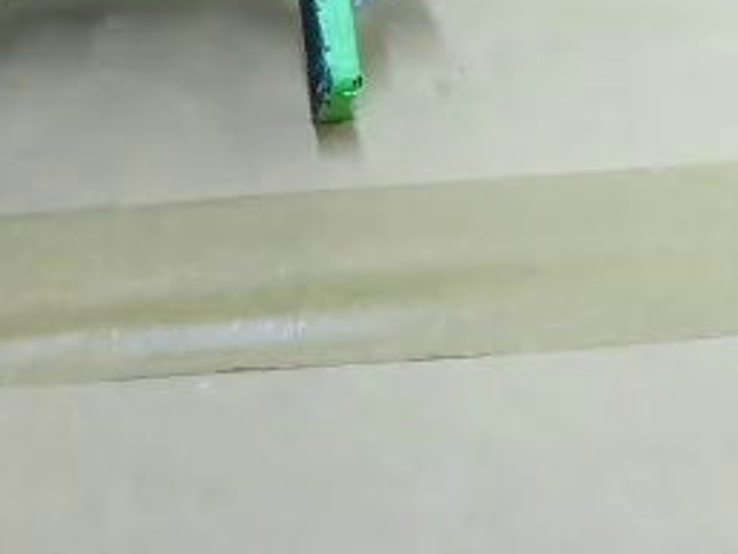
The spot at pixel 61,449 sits 17 centimeters from the camera.
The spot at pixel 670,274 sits 21 centimeters from the camera.
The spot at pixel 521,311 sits 20 centimeters from the camera.
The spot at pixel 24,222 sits 21 centimeters from the camera.
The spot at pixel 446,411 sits 18 centimeters from the camera.
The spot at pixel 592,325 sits 20 centimeters from the camera.
